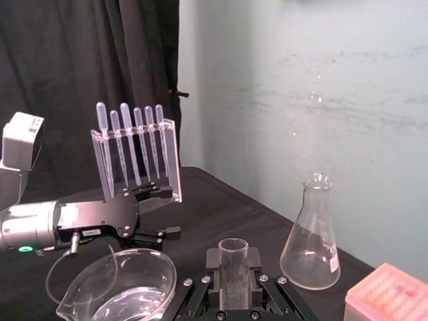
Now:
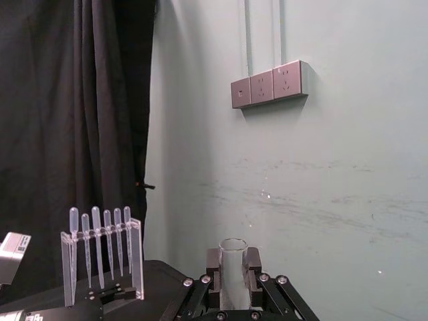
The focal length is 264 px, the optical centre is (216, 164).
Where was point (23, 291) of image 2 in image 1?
[74, 192]
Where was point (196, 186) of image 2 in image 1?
[233, 91]
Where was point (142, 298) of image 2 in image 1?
[180, 201]
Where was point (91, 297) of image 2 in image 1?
[126, 194]
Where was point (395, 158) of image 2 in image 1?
out of view
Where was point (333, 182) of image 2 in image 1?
[412, 76]
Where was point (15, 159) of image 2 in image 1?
[42, 62]
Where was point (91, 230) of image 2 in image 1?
[122, 129]
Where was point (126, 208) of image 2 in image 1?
[157, 106]
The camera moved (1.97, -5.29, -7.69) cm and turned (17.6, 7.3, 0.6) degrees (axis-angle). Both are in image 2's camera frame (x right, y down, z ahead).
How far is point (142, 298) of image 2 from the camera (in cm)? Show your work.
Match in image 1: (180, 201)
Lens distortion: small
Without the rotation = (180, 201) rotated by (-17.6, -7.3, -0.6) degrees = (140, 294)
Disparity in y = 294 - 298 = -4 px, too small to triangulate
Estimated depth ≈ 62.4 cm
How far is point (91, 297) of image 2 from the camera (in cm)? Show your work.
Match in image 1: (126, 194)
Lens distortion: small
Without the rotation = (126, 194) rotated by (-17.6, -7.3, -0.6) degrees = (77, 288)
Disparity in x = 77 - 91 = -14 px
Pixels from centre = 77 - 216 = -139 px
Depth = (focal length * move right - pixels from centre * move ahead) / disparity = (264 * 1.97 - (-139) * (-7.69)) / (-14) = (520.08 - 1068.91) / (-14) = -548.83 / (-14) = 39.2 cm
